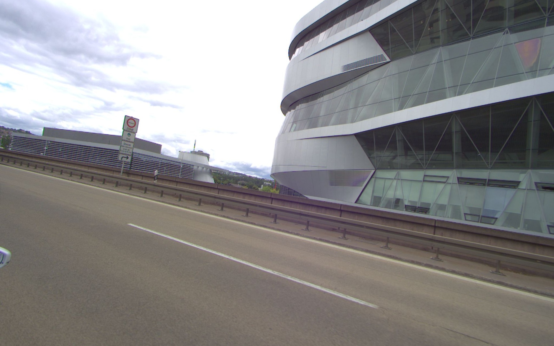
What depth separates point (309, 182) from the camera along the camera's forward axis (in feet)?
150

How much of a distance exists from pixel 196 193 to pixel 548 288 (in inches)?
448

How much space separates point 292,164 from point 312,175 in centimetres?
532

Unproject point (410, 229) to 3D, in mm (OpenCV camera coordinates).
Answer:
(4237, 1494, 9102)

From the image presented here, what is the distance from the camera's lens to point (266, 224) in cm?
995

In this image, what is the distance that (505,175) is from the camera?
2748 centimetres

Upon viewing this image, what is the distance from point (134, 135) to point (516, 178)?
3271cm

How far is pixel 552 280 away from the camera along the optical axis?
7062 mm

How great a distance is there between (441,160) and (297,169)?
72.2 feet

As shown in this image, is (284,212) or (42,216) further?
(284,212)

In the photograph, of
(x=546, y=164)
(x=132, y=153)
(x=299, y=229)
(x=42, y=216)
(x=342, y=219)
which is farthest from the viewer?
(x=546, y=164)

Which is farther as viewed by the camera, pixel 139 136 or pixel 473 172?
pixel 473 172

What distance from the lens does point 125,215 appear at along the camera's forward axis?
835 centimetres

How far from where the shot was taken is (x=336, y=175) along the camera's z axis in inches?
1631

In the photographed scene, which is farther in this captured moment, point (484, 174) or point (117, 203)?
point (484, 174)

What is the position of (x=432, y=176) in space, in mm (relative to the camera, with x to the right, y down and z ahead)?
(17345, -491, 32070)

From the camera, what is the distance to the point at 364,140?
37.8m

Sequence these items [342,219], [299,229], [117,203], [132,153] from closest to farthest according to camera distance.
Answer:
1. [342,219]
2. [299,229]
3. [117,203]
4. [132,153]

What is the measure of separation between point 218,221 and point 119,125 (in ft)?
36.2

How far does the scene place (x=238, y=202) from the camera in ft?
36.6

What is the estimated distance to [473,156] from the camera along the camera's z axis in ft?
95.8

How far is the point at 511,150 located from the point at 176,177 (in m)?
30.0

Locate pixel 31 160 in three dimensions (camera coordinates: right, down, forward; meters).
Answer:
(-21.03, -1.68, 24.25)
